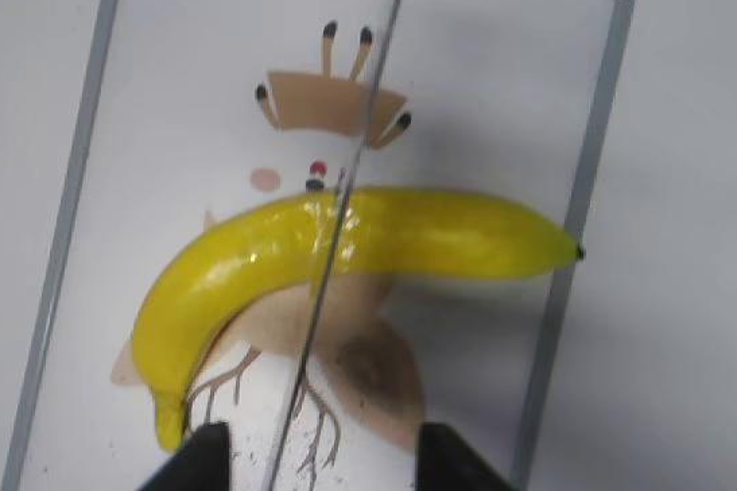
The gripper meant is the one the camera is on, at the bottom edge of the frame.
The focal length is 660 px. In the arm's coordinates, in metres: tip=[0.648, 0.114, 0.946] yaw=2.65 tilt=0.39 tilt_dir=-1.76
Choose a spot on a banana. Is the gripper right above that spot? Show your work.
Banana: pixel (442, 238)
Spot straight below the gripper: (363, 378)
Gap right in the picture ≈ 0.031 m
Gap up in the picture ≈ 0.056 m
Picture right, in the arm's axes = (cos(yaw), sin(yaw)) = (cos(2.65), sin(2.65)) = (-0.882, 0.472)
Picture up, in the arm's axes = (-sin(yaw), cos(yaw)) = (-0.472, -0.882)
Move = gap right × picture right + gap up × picture up = 0.031 × (-0.882, 0.472) + 0.056 × (-0.472, -0.882) = (-0.054, -0.035) m
Goal = tip + move = (0.648, 0.114) + (-0.054, -0.035) = (0.594, 0.079) m
Length of the move = √((-0.054)² + (-0.035)²) = 0.064 m
Lined up (within 0.02 m)? 0.064 ≥ 0.02, so no
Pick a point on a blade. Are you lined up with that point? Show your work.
Blade: pixel (302, 350)
Spot straight below the gripper: (363, 378)
Gap right in the picture ≈ -0.027 m
Gap up in the picture ≈ 0.012 m
Picture right, in the arm's axes = (cos(yaw), sin(yaw)) = (cos(2.65), sin(2.65)) = (-0.882, 0.472)
Picture up, in the arm's axes = (-sin(yaw), cos(yaw)) = (-0.472, -0.882)
Move = gap right × picture right + gap up × picture up = -0.027 × (-0.882, 0.472) + 0.012 × (-0.472, -0.882) = (0.018, -0.023) m
Goal = tip + move = (0.648, 0.114) + (0.018, -0.023) = (0.666, 0.091) m
Length of the move = √(0.018² + (-0.023)²) = 0.029 m
Lined up (within 0.02 m)? 0.029 ≥ 0.02, so no
